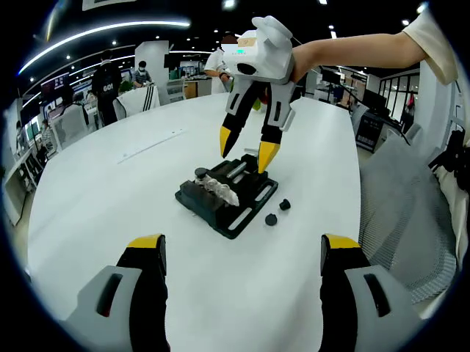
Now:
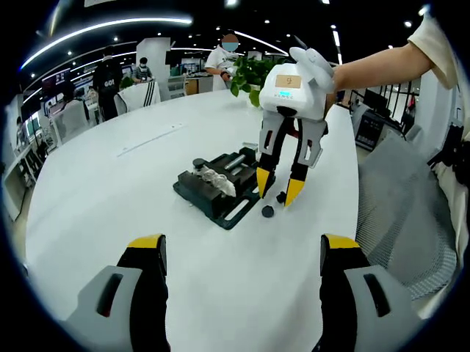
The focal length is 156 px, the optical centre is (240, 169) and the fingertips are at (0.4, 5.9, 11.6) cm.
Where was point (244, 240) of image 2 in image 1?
[247, 247]
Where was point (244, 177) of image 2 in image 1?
[247, 184]
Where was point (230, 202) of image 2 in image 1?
[233, 211]
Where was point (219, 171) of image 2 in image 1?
[221, 180]
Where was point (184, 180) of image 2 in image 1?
[186, 189]
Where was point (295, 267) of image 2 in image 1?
[297, 273]
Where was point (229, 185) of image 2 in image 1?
[232, 194]
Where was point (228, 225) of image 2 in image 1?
[232, 234]
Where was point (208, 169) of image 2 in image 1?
[210, 179]
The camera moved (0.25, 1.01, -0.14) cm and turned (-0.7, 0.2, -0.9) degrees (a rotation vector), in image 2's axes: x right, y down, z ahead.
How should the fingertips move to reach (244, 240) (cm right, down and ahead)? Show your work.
Same point in image 1: (247, 247)
Lens distortion: small
Without the rotation = (247, 247) rotated by (0.7, -0.2, 0.9) degrees = (245, 245)
Parallax in y = 245 - 240 = 5 px, too small to triangulate
Depth ≈ 19.4 cm
Right of the camera ≈ 0.6 cm
Down from the camera ≈ 9.5 cm
From the fingertips = (right, down, depth) - fingertips = (0.6, 9.5, 19.4) - (0.4, 5.9, 11.6) = (0.2, 3.6, 7.8) cm
Would closing now pinch that exact spot? no
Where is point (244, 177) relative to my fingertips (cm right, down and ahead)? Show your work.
Same point in image 1: (247, 184)
Lens distortion: small
Without the rotation = (247, 184) rotated by (0.7, -0.2, 0.9) degrees = (246, 182)
Parallax in y = 182 - 177 = 5 px, too small to triangulate
Depth ≈ 26.5 cm
Right of the camera ≈ 0.8 cm
Down from the camera ≈ 1.2 cm
From the fingertips = (right, down, depth) - fingertips = (0.8, 1.2, 26.5) - (0.4, 5.9, 11.6) = (0.4, -4.7, 14.9) cm
Would closing now pinch that exact spot? no
